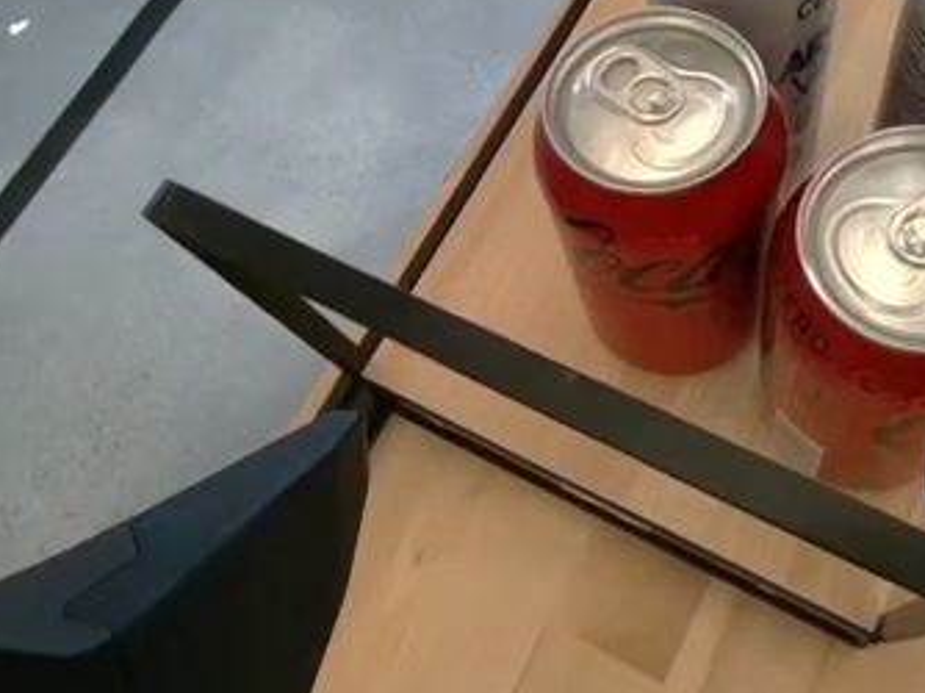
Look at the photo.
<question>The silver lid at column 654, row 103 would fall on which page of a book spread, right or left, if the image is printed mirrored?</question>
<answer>left</answer>
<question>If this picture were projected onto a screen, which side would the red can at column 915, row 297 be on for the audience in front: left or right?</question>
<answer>right</answer>
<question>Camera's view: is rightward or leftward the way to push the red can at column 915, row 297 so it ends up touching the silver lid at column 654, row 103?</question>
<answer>leftward</answer>
